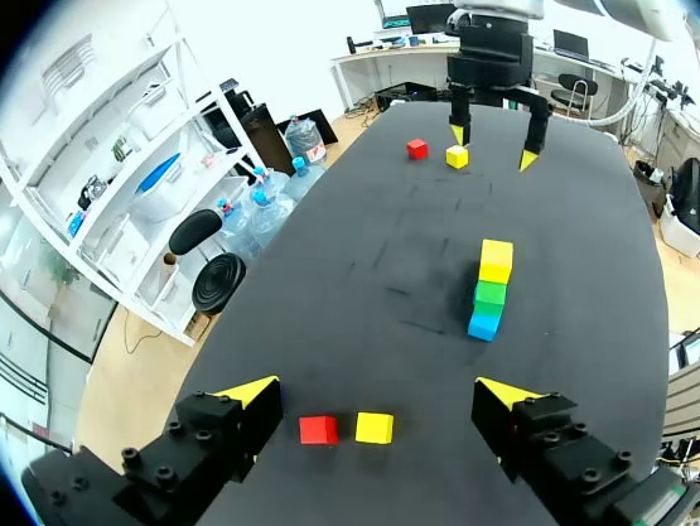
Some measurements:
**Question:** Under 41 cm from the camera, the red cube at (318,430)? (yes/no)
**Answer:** Yes.

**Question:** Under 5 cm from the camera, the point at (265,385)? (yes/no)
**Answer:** No.

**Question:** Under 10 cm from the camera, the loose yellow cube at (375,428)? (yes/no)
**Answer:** No.

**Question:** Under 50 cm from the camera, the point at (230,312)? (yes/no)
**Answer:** Yes.

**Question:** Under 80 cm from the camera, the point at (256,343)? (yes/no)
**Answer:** Yes.

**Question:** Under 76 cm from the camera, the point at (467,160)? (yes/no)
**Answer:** Yes.

